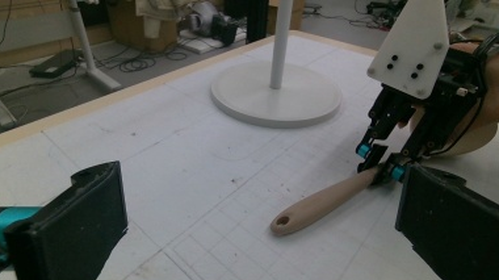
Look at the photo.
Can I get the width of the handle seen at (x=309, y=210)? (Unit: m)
0.022 m.
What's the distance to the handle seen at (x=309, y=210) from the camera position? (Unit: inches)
10.2 in.
